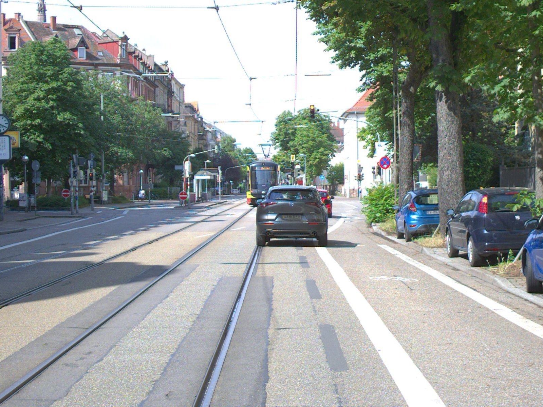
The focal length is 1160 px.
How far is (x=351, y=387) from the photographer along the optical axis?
29.0 feet

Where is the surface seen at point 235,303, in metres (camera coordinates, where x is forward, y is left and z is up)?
(15.12, 0.48, -1.30)

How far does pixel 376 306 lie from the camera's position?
14.6 meters

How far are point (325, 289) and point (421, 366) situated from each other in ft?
23.7

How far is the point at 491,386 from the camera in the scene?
8.90 meters

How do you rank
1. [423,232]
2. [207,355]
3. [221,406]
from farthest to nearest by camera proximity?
[423,232], [207,355], [221,406]

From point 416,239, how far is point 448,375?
23491 millimetres

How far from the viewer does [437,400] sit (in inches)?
324

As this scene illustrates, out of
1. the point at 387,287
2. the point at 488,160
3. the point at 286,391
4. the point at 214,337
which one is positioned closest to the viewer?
the point at 286,391

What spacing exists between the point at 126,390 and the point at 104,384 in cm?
46

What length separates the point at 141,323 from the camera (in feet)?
42.2

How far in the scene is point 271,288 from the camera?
56.1ft

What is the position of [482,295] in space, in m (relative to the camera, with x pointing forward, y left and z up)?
(16.54, -3.01, -1.31)

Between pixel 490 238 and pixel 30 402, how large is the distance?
14.8 meters

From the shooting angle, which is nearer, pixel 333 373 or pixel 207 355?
pixel 333 373

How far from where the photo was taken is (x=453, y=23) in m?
27.5

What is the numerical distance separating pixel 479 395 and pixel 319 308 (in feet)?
19.6

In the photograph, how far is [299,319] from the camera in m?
13.2

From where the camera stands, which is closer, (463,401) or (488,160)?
(463,401)

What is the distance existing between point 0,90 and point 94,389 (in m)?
64.7

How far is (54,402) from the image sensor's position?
8225mm

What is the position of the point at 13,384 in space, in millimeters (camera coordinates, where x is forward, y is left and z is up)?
(8971, 1981, -1385)

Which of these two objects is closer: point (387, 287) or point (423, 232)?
point (387, 287)
